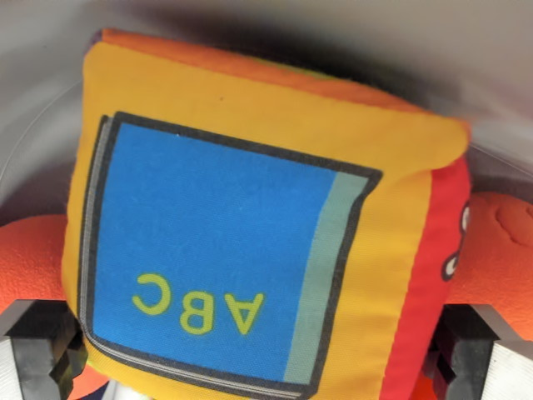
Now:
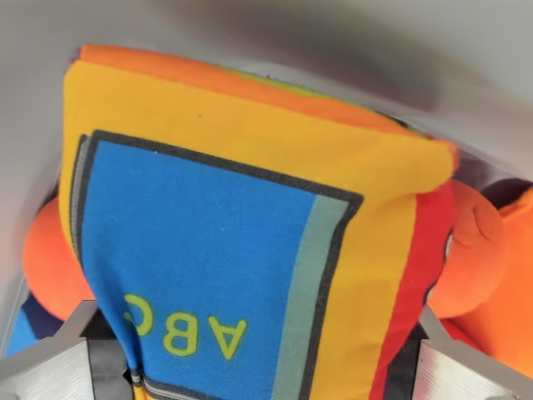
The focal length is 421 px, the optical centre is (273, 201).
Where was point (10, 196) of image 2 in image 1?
out of view
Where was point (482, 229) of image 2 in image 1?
out of view
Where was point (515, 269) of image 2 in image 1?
out of view
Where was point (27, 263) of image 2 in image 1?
out of view
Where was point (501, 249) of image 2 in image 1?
out of view
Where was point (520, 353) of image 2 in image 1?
out of view
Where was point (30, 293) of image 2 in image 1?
out of view
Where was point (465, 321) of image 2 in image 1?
hidden
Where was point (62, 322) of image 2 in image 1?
out of view
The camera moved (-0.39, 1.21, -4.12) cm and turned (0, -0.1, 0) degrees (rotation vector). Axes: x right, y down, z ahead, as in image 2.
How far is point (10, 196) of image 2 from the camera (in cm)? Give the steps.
Match in image 1: out of view, so can't triangulate
Depth ≈ 15.7 cm
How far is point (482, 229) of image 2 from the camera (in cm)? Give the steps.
Match in image 1: out of view, so can't triangulate
Depth ≈ 16.5 cm
